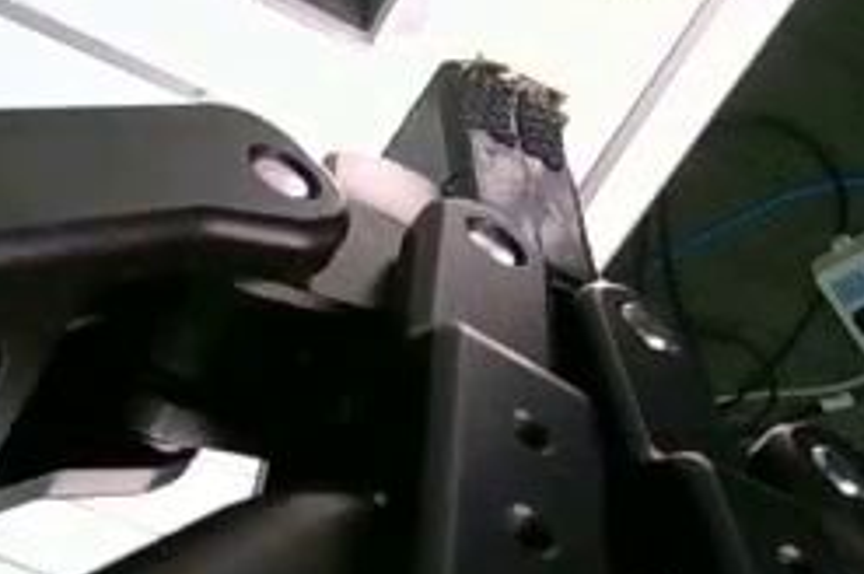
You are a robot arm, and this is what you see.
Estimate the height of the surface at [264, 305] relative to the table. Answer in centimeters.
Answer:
approximately 24.7 centimetres
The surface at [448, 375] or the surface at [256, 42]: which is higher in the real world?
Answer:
the surface at [448, 375]
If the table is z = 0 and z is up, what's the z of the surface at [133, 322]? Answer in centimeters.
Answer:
approximately 25.1 centimetres
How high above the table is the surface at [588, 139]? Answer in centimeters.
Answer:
approximately 0.0 centimetres
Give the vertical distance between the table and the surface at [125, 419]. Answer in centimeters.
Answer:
approximately 25.4 centimetres
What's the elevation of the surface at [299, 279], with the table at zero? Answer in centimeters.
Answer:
approximately 24.3 centimetres
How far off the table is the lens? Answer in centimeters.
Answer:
approximately 34.2 centimetres
